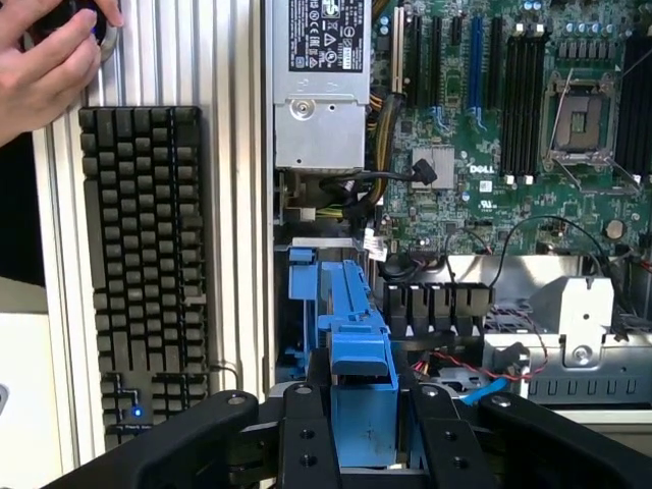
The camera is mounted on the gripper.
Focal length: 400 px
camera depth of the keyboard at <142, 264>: 0.431 m.
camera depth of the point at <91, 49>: 0.387 m.
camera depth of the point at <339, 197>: 0.426 m.
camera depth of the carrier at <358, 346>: 0.120 m.
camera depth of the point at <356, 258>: 0.311 m.
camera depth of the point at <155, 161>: 0.410 m.
